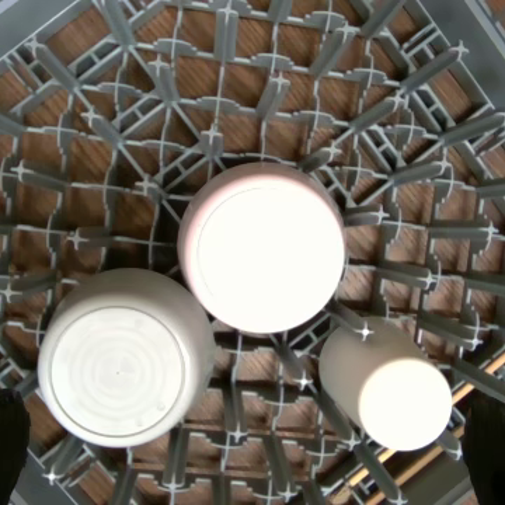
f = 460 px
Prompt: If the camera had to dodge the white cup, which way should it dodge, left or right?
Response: left

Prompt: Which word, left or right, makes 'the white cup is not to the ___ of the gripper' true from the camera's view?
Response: left

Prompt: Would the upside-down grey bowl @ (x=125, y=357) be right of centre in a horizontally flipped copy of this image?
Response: yes

